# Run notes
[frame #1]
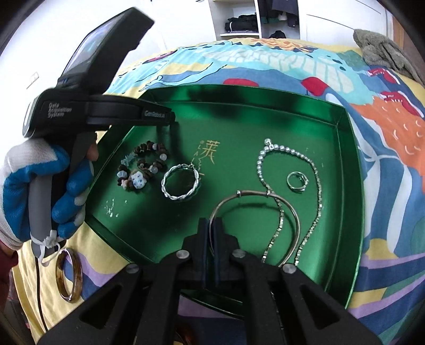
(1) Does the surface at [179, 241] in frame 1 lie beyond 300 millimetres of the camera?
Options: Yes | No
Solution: No
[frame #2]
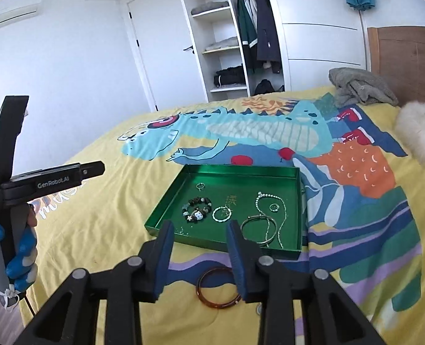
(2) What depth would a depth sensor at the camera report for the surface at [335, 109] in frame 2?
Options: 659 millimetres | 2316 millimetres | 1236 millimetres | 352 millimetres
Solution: 659 millimetres
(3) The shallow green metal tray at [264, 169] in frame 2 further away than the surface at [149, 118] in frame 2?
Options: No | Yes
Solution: No
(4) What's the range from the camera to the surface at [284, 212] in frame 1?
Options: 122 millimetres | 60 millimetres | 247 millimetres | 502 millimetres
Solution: 122 millimetres
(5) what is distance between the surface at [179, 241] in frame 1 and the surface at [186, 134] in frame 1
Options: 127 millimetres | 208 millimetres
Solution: 127 millimetres
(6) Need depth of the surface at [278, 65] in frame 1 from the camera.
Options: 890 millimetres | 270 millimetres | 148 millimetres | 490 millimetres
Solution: 270 millimetres
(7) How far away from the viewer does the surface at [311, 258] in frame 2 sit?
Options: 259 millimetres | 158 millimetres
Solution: 259 millimetres
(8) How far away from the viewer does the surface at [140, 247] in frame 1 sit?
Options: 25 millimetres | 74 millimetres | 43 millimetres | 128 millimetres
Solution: 128 millimetres
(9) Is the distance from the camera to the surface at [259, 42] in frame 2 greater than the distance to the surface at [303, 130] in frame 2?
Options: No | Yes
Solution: Yes
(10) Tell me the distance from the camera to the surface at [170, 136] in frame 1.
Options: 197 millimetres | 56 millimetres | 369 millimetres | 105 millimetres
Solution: 197 millimetres
